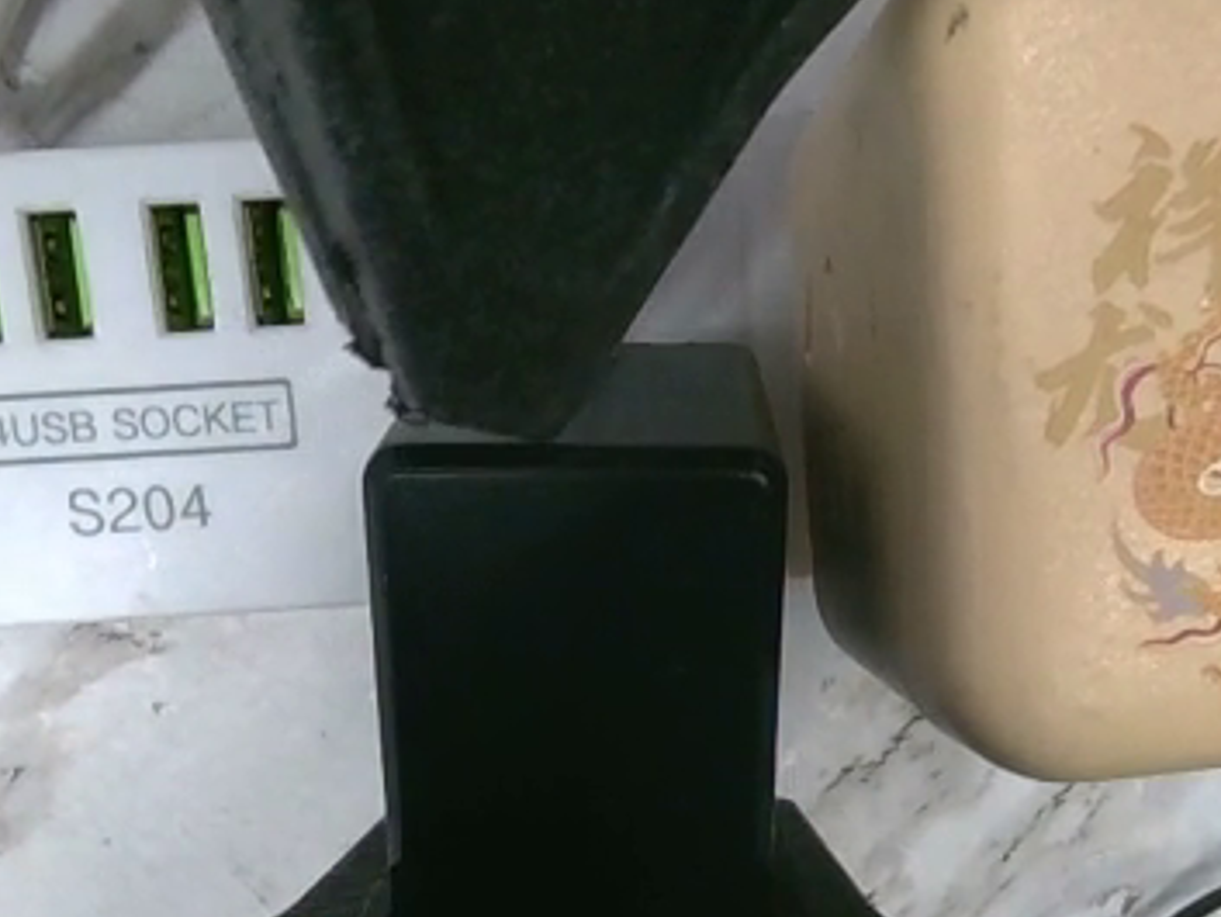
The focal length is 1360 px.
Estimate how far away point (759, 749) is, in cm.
10.6
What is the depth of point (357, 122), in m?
0.069
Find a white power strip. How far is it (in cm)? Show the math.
Pixel: (115, 410)
Opposite edges: (93, 149), (119, 616)
Apparent size = sqrt((119 - 93)^2 + (616 - 149)^2) = 468 px
Real size: about 4.8 cm
Distance = focal length * real size / apparent size = 1360 * 4.8 / 468 = 13.9 cm
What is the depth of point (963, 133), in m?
0.081
